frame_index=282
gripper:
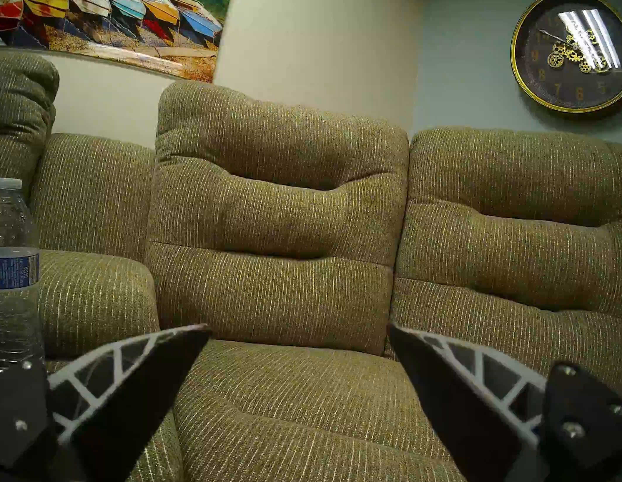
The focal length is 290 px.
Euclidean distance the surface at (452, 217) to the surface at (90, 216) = 35 inches
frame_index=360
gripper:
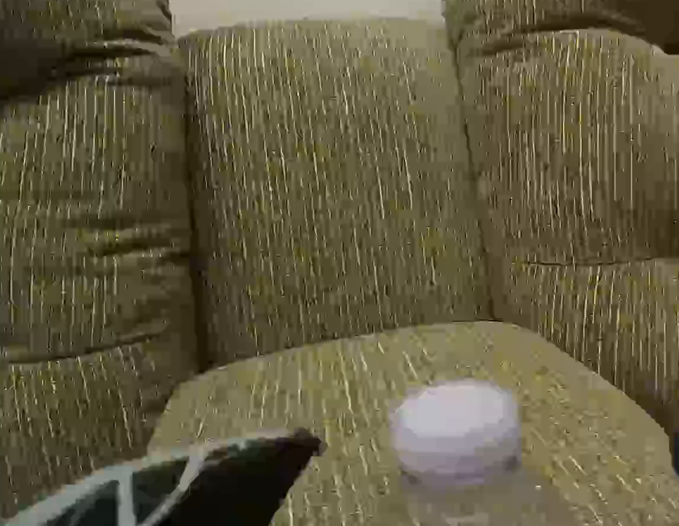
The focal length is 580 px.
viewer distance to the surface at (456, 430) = 5 inches
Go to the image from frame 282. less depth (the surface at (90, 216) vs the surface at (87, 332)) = The surface at (87, 332)
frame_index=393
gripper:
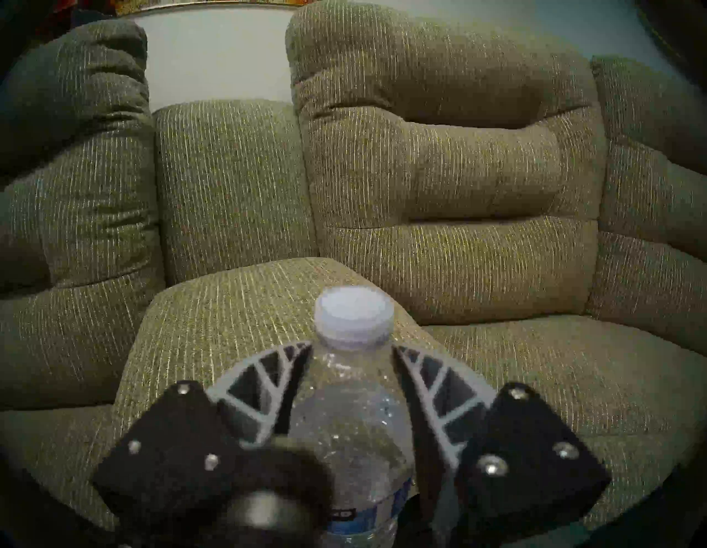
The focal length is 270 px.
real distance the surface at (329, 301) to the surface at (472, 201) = 20 inches
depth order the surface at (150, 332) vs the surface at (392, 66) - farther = The surface at (392, 66)
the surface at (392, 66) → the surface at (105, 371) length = 27 inches
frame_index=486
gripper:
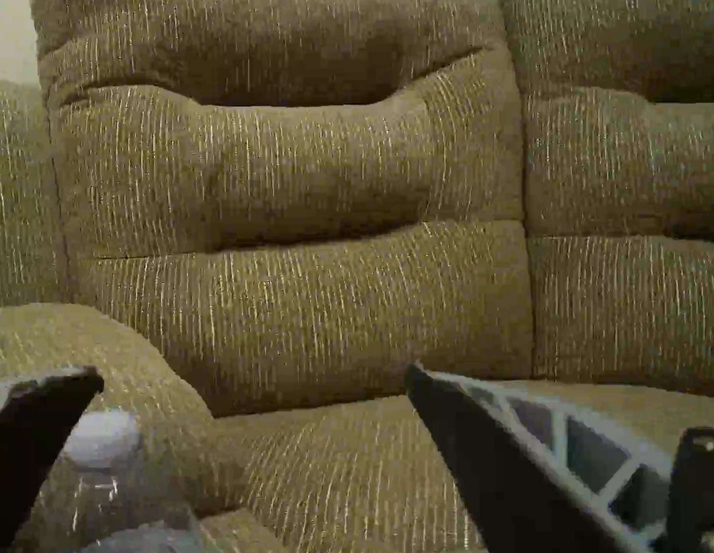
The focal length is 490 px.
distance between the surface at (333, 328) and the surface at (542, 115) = 17 inches
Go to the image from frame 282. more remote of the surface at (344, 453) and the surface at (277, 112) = The surface at (277, 112)
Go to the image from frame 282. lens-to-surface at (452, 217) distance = 28 inches
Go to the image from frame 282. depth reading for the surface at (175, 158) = 27 inches
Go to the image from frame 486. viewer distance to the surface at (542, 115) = 29 inches
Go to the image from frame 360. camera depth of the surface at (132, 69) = 21 inches
